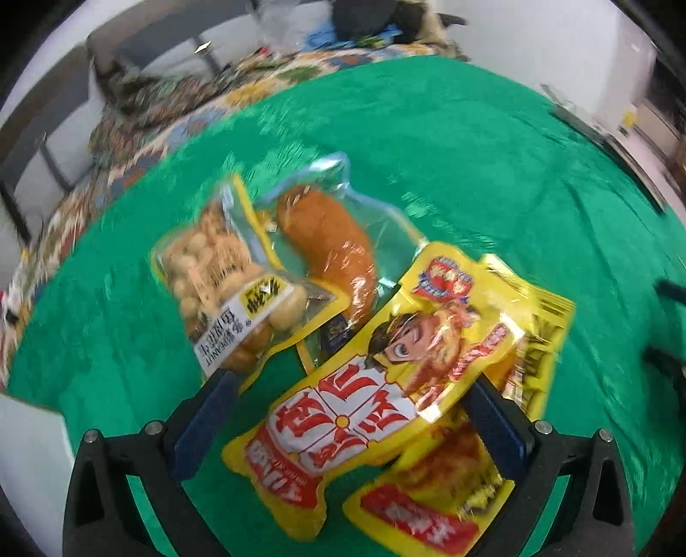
(1) Work out which of point (199,477) and point (146,331) is closer to the camera. Tell me briefly.
Solution: Point (199,477) is closer to the camera.
(2) camera to point (456,98) distance pls
Tell me briefly.
Solution: Approximately 25 cm.
(3) distance camera point (387,454)
Tell me briefly.
Solution: It's about 9 cm away.
(4) whats closer to the camera point (181,392) or point (242,88)
Tell me briefly.
Solution: It's point (181,392).
(5) please estimate depth for point (190,294)
Tell me briefly.
Solution: Its depth is about 12 cm.
